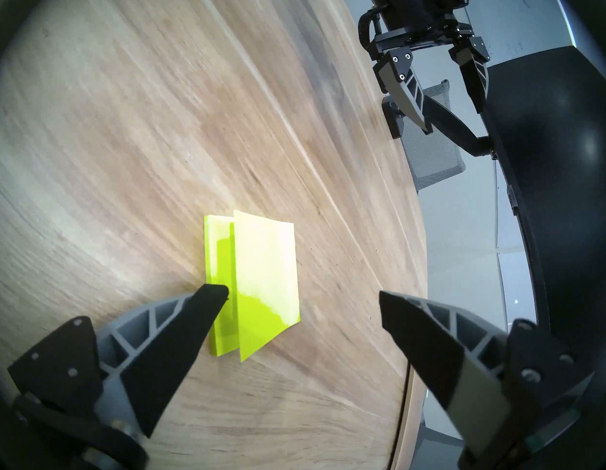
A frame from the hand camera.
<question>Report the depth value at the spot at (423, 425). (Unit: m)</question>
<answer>0.998 m</answer>
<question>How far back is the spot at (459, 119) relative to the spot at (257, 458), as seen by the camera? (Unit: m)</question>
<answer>0.364 m</answer>
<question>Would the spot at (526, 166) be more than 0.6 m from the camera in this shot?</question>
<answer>no</answer>
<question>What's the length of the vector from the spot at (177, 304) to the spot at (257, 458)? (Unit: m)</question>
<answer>0.138 m</answer>
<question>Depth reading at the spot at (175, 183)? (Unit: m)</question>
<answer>0.118 m</answer>
